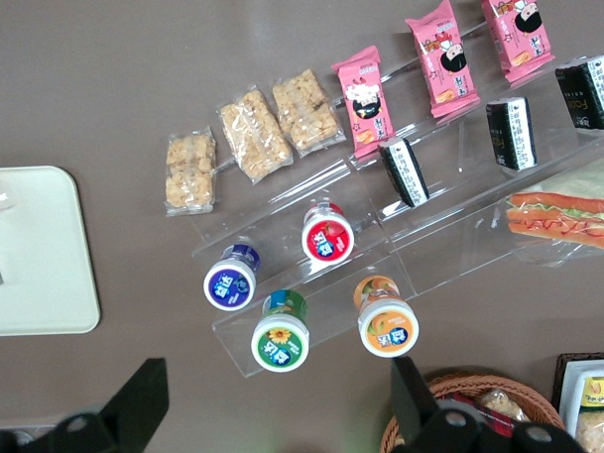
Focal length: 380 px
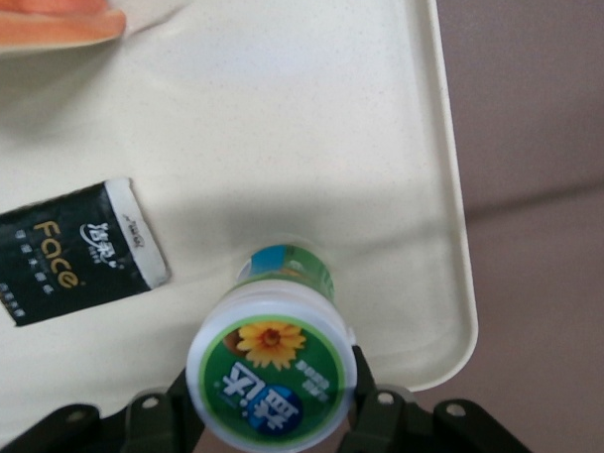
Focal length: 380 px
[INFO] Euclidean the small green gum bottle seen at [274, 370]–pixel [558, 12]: 18.9 cm.
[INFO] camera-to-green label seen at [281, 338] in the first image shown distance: 36.0 cm.
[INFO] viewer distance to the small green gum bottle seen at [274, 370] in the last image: 11.7 cm.
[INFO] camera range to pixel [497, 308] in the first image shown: 59.4 cm.
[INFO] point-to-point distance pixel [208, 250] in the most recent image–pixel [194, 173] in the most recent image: 4.0 cm.
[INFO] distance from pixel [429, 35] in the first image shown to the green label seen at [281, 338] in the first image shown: 38.4 cm.
